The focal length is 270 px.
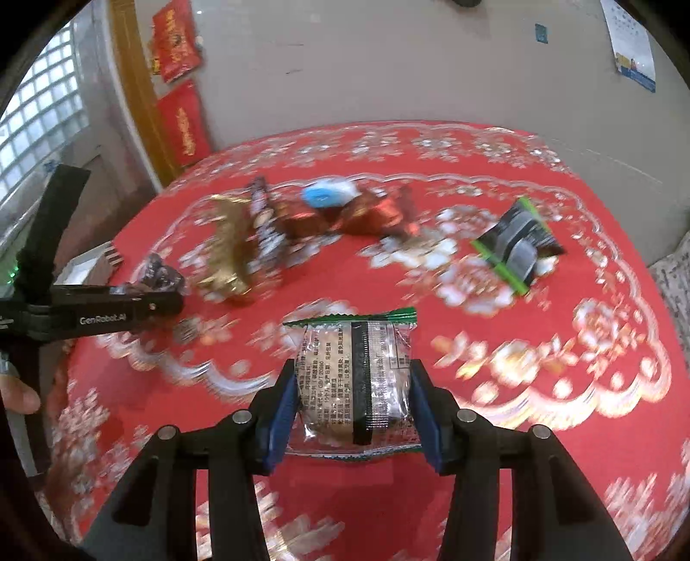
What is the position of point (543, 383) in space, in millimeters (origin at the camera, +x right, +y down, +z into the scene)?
(110, 50, 118)

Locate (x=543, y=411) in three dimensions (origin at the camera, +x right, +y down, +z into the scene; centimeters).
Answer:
(10.5, 6.3, 10.8)

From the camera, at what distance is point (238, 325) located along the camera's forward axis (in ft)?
0.589

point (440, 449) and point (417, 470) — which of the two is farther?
point (417, 470)

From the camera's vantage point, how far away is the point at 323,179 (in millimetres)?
316

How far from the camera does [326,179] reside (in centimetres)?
31.4

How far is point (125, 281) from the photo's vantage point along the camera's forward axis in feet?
0.828

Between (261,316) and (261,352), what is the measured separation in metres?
0.029

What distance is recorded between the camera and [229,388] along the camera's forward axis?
148mm

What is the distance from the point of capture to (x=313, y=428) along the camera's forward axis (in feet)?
0.313

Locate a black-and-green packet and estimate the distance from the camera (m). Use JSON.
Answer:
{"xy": [517, 241], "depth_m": 0.158}

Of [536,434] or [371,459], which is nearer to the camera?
[536,434]

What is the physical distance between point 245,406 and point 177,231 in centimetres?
29.0

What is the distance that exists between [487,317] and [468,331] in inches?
0.72

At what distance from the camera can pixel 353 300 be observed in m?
0.179

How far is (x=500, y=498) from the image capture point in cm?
8.6

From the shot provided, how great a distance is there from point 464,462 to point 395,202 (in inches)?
7.41

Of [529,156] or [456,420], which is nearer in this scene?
[456,420]
